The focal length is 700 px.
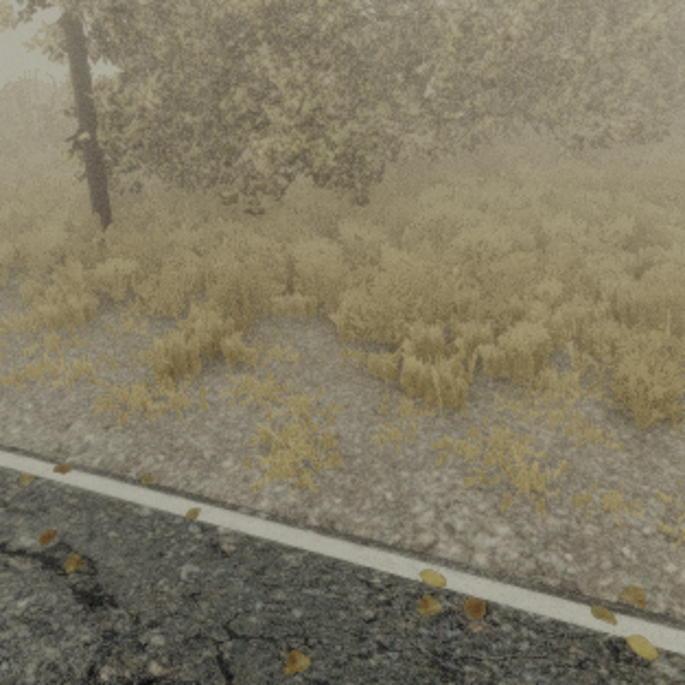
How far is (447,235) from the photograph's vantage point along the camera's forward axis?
31.5ft

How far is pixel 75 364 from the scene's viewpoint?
6.75 metres

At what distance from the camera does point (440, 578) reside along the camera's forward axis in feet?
14.6

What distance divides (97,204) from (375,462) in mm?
6398

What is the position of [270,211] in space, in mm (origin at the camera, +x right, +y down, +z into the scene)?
(-1101, -1967, 10118)

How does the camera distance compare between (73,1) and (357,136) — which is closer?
(73,1)

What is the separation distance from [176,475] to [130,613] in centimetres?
142

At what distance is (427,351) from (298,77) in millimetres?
3784

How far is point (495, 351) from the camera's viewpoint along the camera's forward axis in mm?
6597

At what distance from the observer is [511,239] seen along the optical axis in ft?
29.4

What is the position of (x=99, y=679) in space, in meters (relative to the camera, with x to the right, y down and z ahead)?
(-1.31, 1.76, 3.79)

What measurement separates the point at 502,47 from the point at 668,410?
5545 mm

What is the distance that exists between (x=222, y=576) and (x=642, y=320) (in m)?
5.01

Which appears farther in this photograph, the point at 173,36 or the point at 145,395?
the point at 173,36

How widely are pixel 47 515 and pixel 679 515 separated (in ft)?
14.0

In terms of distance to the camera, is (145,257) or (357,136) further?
(357,136)

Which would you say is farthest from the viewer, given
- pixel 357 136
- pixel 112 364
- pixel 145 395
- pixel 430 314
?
pixel 357 136

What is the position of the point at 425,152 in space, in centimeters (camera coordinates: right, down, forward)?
(117, -285, 1036)

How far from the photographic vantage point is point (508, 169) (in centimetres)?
1177

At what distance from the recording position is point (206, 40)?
33.6 feet

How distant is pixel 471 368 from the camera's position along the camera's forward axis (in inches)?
256

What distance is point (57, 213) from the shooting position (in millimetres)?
11203

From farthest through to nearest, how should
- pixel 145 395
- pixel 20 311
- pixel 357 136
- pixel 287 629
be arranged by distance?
pixel 357 136 > pixel 20 311 > pixel 145 395 > pixel 287 629
